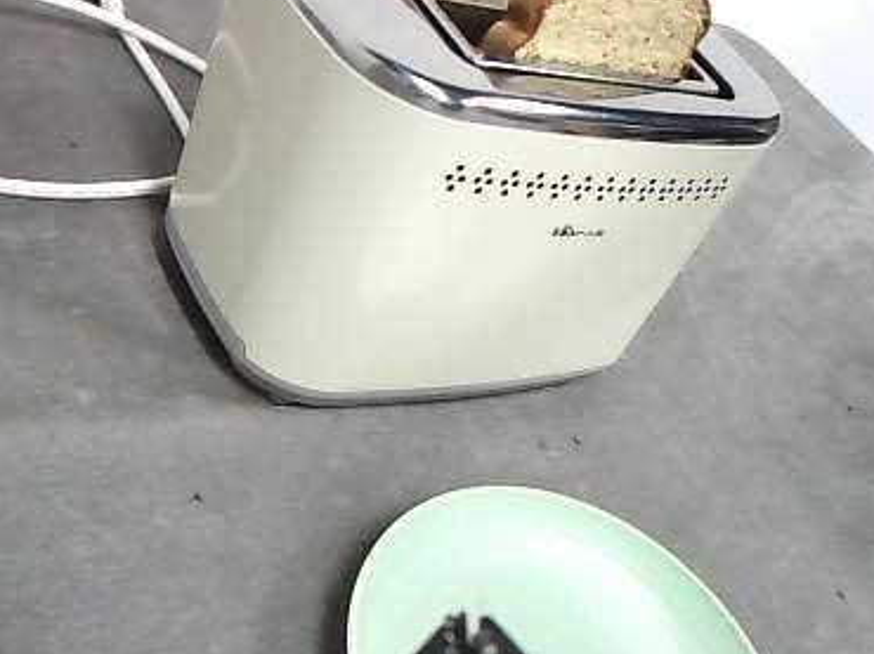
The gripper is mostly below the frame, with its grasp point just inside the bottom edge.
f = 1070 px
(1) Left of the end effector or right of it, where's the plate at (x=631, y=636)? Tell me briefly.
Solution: Confirmed: right.
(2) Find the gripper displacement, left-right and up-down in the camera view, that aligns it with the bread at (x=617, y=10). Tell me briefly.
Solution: The move is 5.9 centimetres right and 8.1 centimetres up.
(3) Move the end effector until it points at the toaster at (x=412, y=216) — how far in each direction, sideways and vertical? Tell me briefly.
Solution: Jog 2.2 centimetres left and 0.5 centimetres up.
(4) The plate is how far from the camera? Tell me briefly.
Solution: 48.3 centimetres or so.
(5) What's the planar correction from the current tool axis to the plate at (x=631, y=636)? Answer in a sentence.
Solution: It's 7.4 centimetres right and 18.2 centimetres down in the gripper's frame.
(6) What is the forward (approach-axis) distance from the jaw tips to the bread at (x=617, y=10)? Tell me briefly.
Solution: The bread at (x=617, y=10) is 34.1 centimetres ahead.
